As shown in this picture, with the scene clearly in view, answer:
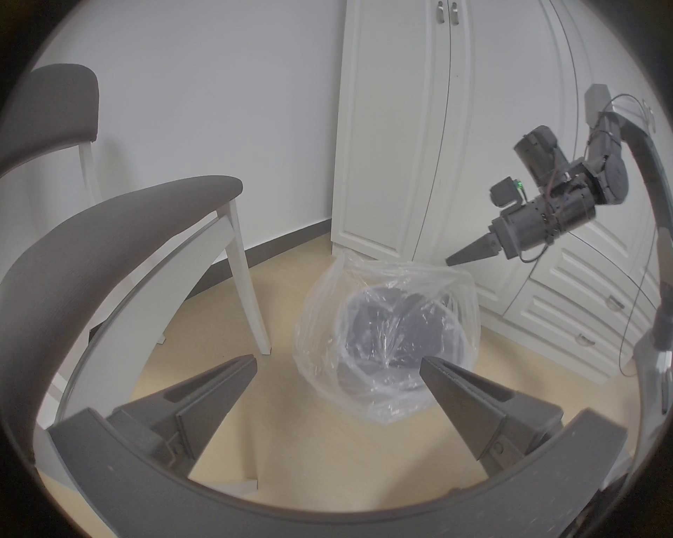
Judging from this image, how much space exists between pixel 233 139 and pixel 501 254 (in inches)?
38.58

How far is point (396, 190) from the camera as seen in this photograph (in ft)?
1.937

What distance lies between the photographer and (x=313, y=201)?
0.968 m

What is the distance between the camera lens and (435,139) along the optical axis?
17.21 inches

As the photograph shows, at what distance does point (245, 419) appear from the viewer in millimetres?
314

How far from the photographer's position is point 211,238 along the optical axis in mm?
203

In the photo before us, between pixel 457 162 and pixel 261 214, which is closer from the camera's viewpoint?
pixel 457 162

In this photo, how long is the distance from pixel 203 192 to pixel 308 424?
0.463 meters

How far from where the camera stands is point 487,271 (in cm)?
50.0

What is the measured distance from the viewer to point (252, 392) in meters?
0.371

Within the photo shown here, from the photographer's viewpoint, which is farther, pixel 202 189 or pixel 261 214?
pixel 261 214

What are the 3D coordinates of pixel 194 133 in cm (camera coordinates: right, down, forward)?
(-44.9, -43.4, 39.1)

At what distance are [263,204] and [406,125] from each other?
0.633m

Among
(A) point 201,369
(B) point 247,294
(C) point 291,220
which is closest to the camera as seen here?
(B) point 247,294

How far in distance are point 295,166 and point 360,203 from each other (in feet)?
1.215

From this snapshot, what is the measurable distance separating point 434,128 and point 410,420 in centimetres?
80.2

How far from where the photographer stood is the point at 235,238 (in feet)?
0.897

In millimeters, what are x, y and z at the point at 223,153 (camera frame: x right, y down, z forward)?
(-395, -411, 501)

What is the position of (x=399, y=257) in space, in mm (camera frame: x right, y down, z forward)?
(249, -54, 698)

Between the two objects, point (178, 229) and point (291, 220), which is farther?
point (291, 220)

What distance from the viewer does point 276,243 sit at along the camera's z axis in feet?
2.904

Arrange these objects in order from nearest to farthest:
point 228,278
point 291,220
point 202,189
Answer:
1. point 202,189
2. point 228,278
3. point 291,220

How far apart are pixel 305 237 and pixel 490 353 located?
3.368 feet
